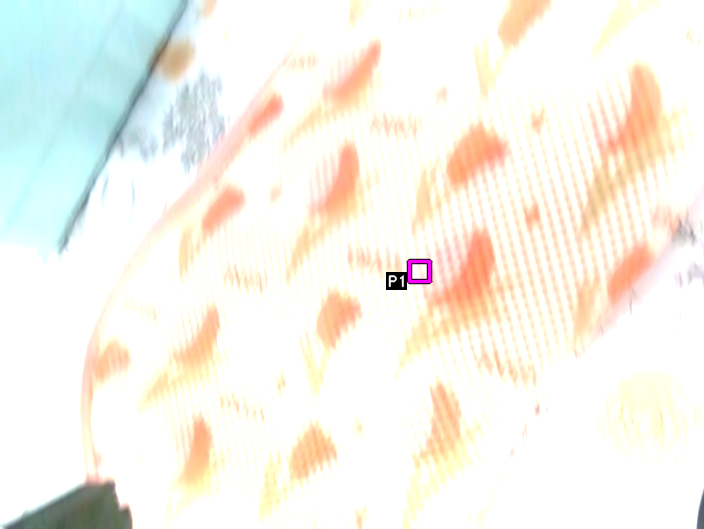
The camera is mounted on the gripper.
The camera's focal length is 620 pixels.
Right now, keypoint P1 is 4.7 inches from the gripper tips.
